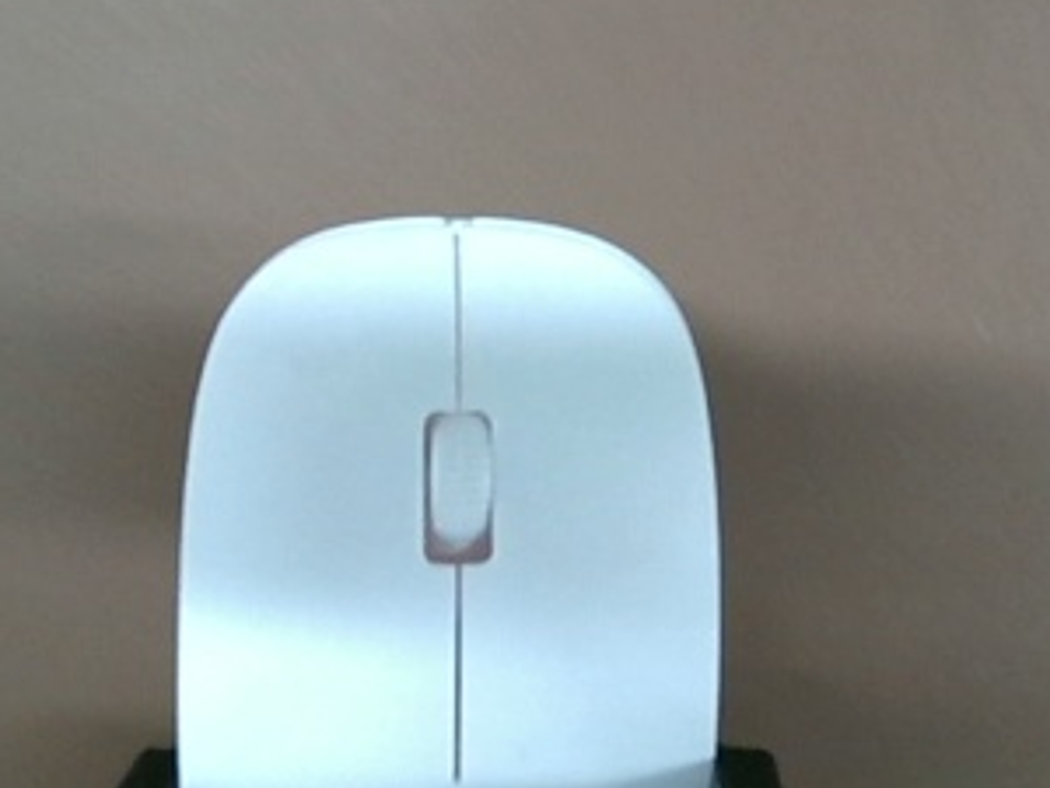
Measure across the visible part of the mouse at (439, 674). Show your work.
Physical size ≈ 5.6 cm
Endpoints: (180, 674), (715, 674)
Apparent size = 715 − 180 = 535 px
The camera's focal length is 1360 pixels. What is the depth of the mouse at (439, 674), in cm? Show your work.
Distance = focal length × physical size ÷ apparent size = 1360 × 5.6 ÷ 535 = 14.2 cm
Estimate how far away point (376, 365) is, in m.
0.142
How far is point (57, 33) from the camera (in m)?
0.193
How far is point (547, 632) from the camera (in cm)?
14.1
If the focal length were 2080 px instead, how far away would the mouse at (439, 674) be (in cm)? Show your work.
Distance = focal length × physical size ÷ apparent size = 2080 × 5.6 ÷ 535 = 21.8 cm
